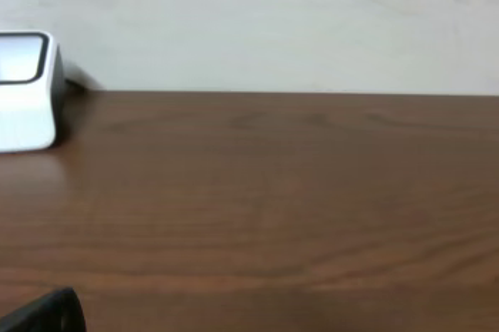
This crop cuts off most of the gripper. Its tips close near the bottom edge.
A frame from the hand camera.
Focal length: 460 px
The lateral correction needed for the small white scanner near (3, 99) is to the left.
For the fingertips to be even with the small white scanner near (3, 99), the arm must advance 0.332 meters.
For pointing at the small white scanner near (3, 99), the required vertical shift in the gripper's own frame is down.
